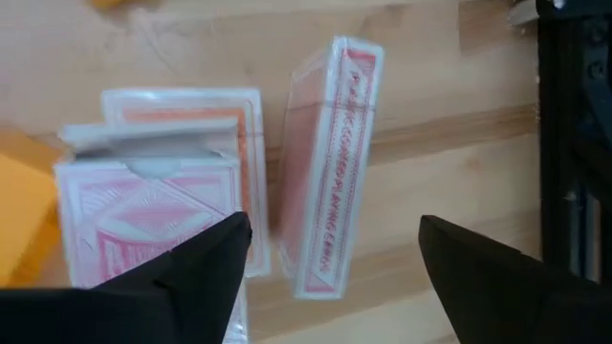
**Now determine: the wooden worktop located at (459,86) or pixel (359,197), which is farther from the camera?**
wooden worktop located at (459,86)

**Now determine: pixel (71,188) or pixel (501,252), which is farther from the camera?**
pixel (71,188)

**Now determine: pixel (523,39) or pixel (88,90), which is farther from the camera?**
pixel (523,39)

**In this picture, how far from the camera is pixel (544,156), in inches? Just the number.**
8.2

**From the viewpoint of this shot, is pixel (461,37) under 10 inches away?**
yes

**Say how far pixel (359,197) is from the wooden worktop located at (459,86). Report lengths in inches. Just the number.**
4.8

